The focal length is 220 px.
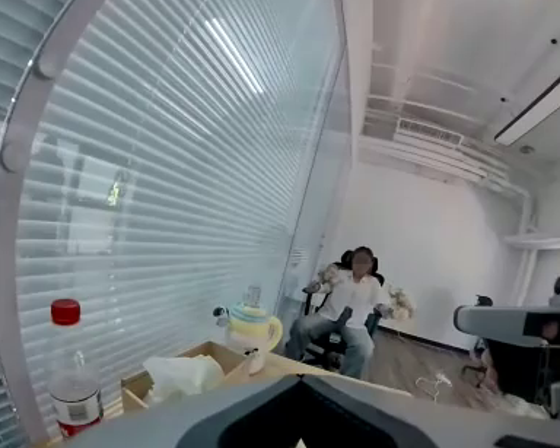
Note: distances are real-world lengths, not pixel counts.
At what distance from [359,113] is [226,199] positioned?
8.662 ft

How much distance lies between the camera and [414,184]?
3.219 meters

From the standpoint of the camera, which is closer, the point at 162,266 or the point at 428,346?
the point at 162,266

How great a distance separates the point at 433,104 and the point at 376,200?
1.662 meters

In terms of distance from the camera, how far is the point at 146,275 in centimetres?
36.9

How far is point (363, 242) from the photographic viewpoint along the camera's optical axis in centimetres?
322.9

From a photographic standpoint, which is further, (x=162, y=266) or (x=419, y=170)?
(x=419, y=170)

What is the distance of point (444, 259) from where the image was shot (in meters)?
2.837

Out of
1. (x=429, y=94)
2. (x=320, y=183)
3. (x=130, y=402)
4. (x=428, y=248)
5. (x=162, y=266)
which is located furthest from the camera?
(x=428, y=248)

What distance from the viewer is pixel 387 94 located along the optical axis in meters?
2.859

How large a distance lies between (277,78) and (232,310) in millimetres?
706

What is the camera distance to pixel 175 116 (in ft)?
1.224

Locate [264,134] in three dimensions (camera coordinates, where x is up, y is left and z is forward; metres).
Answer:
(0.279, 0.049, 0.688)

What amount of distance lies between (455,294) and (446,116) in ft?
8.688

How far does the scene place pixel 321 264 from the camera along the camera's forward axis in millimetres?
2655

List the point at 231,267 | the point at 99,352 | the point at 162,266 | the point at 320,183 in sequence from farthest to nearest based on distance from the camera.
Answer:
the point at 320,183
the point at 231,267
the point at 162,266
the point at 99,352

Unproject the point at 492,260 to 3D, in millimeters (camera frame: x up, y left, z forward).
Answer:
(-422, -3367, 2583)

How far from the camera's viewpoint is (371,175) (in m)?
3.441

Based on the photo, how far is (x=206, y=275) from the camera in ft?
1.797

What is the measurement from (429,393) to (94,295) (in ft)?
8.567

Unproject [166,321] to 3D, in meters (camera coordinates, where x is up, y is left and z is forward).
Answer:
(-0.205, 0.254, 0.427)

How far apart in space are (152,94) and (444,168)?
3.772 meters
